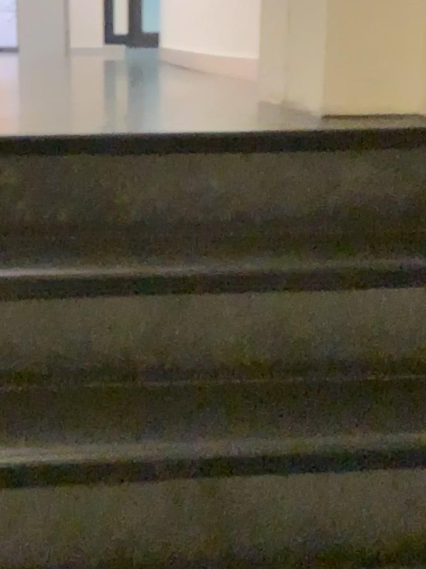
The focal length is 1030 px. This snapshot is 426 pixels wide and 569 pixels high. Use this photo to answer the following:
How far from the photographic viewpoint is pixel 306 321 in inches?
59.0

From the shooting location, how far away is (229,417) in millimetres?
1421

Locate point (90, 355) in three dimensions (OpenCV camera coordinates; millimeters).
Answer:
(-174, 100, 1457)

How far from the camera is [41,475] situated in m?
1.21

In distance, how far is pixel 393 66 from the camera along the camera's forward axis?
1.97 metres

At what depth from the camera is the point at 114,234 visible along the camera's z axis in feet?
5.40

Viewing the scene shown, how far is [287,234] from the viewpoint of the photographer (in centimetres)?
171

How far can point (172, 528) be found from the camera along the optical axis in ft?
4.09

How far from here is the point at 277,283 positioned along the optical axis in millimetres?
1502

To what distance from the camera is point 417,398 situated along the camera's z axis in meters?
1.50

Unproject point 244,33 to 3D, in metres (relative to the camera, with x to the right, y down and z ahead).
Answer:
(0.12, -0.96, 3.97)

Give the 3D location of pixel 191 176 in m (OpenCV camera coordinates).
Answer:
(-0.04, -0.18, 1.72)
